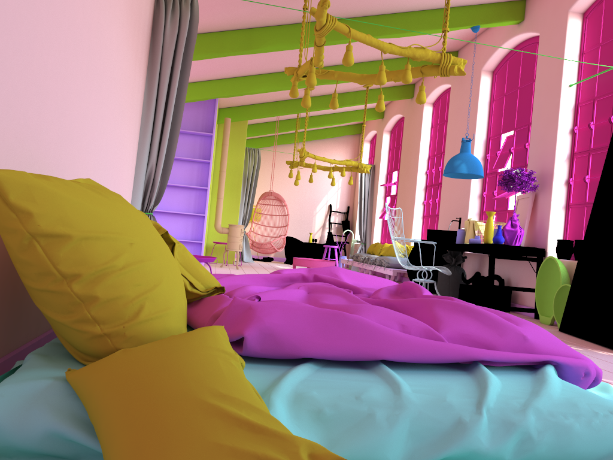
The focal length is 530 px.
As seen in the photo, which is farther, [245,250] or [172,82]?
[245,250]

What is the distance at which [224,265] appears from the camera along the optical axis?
10870 millimetres

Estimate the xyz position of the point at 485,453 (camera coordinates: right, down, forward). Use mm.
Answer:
(516, 626, 1527)

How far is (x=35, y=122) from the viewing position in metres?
2.08

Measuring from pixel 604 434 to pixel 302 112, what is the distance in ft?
31.8

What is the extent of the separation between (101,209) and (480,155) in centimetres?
745

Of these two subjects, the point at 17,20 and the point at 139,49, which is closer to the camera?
the point at 17,20

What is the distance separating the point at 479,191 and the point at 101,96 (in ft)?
21.0

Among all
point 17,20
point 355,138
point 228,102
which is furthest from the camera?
point 355,138

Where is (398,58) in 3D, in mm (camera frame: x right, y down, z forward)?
(1542, -2971, 8908)

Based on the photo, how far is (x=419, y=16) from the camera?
22.4 feet

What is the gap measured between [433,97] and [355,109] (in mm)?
2903

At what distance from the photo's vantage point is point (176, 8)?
4.69 m

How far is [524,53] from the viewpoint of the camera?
7.40 metres

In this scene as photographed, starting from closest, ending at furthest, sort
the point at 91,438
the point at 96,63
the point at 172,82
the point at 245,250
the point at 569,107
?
1. the point at 91,438
2. the point at 96,63
3. the point at 172,82
4. the point at 569,107
5. the point at 245,250

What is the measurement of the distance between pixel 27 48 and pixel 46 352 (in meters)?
1.09

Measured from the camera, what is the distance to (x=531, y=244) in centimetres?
644

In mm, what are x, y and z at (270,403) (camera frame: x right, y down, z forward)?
(-100, 460, 1461)

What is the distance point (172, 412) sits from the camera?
1.15 m

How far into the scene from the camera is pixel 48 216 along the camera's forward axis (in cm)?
145

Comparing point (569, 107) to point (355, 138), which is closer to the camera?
point (569, 107)

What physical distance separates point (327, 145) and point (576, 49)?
9.28 metres

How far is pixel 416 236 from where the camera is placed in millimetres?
10458
